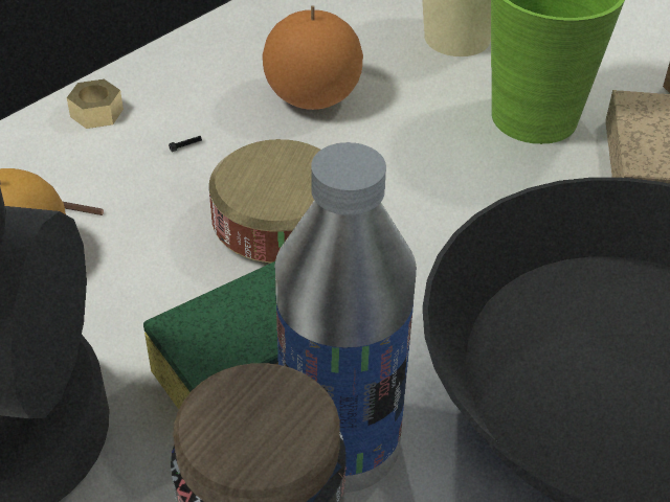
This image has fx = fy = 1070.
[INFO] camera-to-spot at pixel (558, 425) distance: 560 millimeters
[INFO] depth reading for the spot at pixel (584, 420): 562 millimeters
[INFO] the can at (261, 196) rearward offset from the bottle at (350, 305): 199 millimeters
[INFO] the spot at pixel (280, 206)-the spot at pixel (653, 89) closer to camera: the spot at pixel (280, 206)
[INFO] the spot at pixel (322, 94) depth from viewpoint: 728 millimeters
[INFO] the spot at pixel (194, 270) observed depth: 644 millimeters
